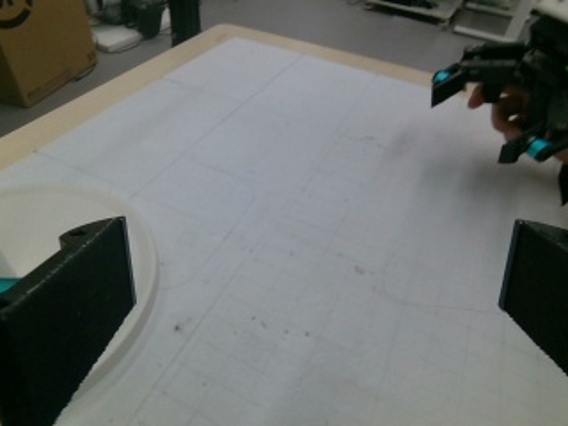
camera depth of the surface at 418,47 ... 241.5 cm
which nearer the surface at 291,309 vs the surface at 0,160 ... the surface at 291,309
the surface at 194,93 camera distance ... 50.3 cm
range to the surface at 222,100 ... 49.5 cm
